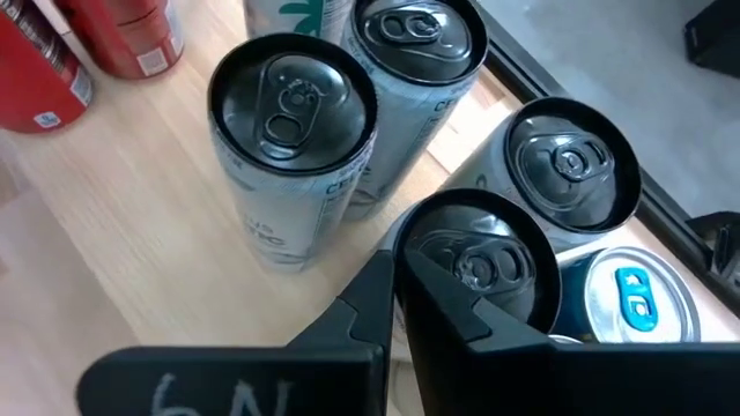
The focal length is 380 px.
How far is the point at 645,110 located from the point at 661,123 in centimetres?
8.9

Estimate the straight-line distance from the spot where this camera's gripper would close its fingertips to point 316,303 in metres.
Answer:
0.155

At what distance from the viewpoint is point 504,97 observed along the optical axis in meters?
0.401

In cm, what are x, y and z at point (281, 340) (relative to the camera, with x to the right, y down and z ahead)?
(-5.5, 8.6, 23.9)

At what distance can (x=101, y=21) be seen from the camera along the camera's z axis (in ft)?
0.721

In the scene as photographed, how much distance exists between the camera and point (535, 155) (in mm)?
134

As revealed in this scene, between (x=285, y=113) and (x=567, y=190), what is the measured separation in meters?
0.099

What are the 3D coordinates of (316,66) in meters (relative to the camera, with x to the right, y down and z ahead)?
(-0.017, -0.046, 0.125)

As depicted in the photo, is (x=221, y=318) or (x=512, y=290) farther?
(x=221, y=318)

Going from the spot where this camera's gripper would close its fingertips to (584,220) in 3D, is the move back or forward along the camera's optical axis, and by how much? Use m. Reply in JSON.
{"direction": "forward", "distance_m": 0.018}

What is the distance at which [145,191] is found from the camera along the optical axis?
253mm

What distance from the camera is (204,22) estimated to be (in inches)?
12.07

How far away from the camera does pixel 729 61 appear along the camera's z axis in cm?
177.6

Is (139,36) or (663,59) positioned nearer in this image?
(139,36)

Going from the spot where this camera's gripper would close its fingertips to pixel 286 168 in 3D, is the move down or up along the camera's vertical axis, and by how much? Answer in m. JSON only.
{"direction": "up", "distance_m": 0.030}

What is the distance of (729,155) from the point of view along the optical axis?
164.9 cm

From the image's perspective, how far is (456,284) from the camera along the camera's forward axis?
8.1 centimetres

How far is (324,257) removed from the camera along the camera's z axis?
0.262 m

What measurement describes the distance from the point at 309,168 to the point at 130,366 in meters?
0.083

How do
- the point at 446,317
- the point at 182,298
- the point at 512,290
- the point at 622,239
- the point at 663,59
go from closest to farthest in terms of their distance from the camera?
the point at 446,317 → the point at 512,290 → the point at 182,298 → the point at 622,239 → the point at 663,59

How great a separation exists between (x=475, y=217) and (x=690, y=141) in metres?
2.071

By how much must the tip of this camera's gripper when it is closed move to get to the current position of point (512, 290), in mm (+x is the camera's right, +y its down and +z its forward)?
(35, 8, 8)

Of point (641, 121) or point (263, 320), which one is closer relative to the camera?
point (263, 320)

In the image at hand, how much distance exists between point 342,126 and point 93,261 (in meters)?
0.209

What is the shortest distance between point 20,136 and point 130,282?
0.412ft

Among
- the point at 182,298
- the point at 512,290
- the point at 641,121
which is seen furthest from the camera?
the point at 641,121

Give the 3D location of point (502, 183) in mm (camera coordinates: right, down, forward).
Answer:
(47, -8, 130)
